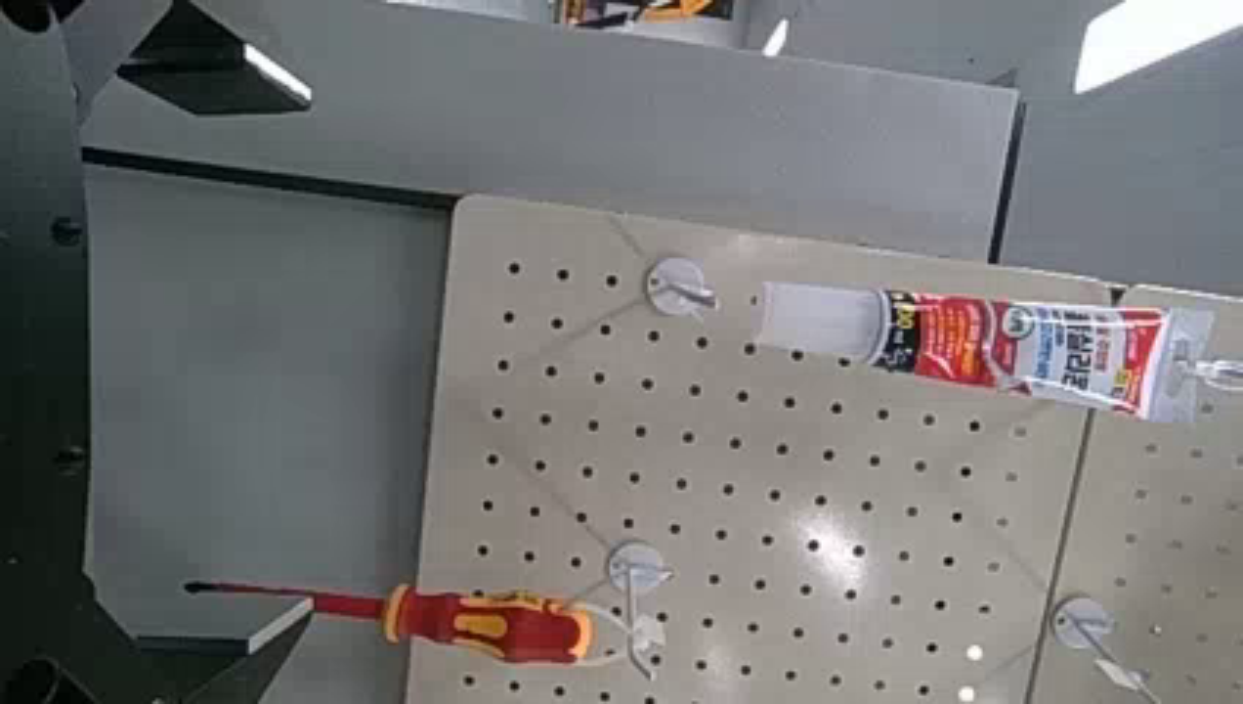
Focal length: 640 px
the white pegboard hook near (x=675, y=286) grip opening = 3.6 cm
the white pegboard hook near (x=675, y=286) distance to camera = 37.0 cm
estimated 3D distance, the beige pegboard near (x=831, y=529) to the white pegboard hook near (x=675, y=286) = 17.8 cm
